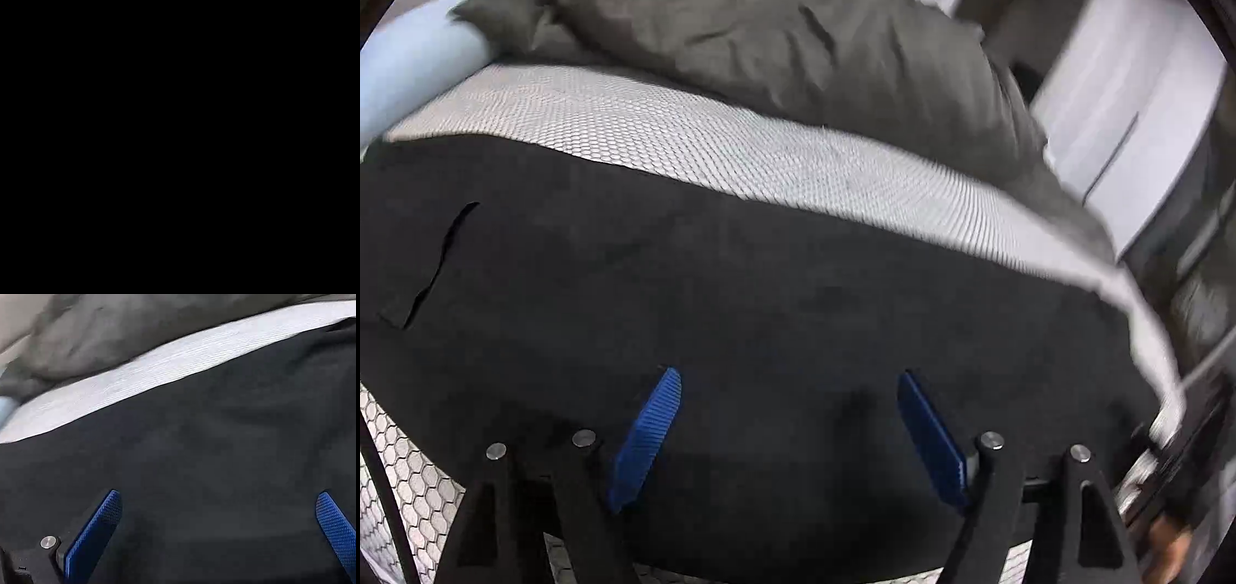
Operator: How much distance separates the camera from the spot at pixel (264, 327)?
Robot: 374mm.
Operator: which of the spot at pixel (78, 536) and the spot at pixel (116, 362) does the camera see from farther away
Robot: The spot at pixel (116, 362).
Operator: Depth-wise, which is further back, the spot at pixel (105, 321) or the mattress at pixel (139, 375)?
Robot: The spot at pixel (105, 321).
Operator: Determine whether the spot at pixel (81, 532) or the spot at pixel (337, 392) is closer to the camera.
Robot: The spot at pixel (81, 532).
Operator: Please tell me the depth of the spot at pixel (341, 376) as seen from the camera.
Robot: 151mm.
